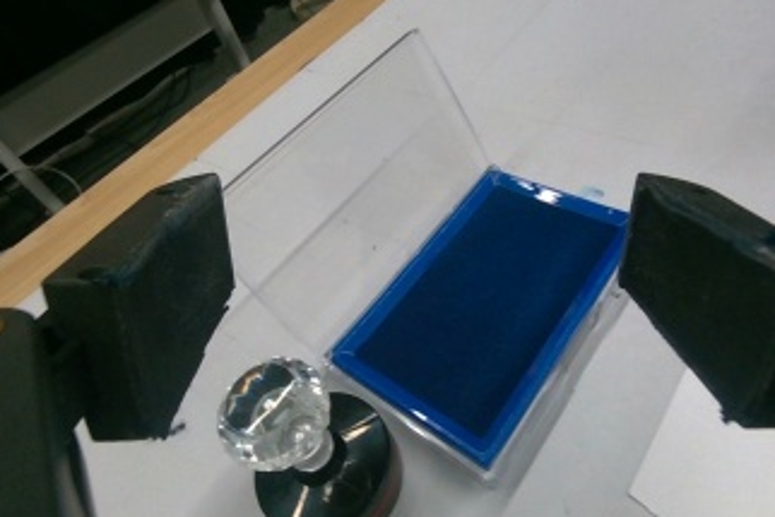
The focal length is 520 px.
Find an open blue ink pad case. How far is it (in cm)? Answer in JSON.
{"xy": [492, 311], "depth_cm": 22.5}
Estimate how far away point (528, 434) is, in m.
0.199
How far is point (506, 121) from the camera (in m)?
0.331
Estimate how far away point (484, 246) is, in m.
0.248
